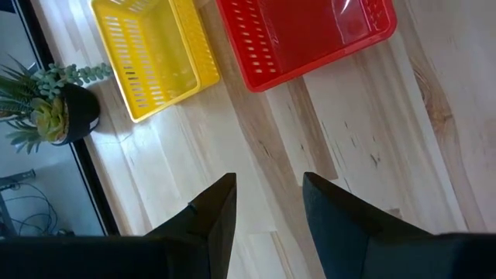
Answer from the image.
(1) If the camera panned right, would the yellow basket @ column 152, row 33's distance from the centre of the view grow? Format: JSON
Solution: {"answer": "yes"}
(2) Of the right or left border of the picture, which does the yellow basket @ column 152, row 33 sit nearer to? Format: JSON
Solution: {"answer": "left"}
